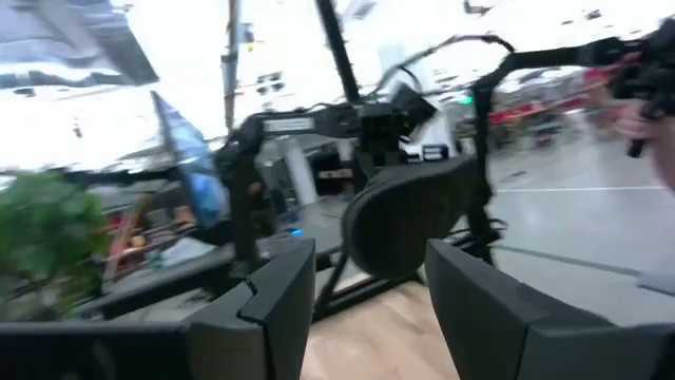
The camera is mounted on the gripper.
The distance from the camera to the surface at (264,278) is 3.0 inches.
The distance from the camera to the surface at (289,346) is 2.9 inches.
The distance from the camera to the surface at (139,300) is 39.4 inches.
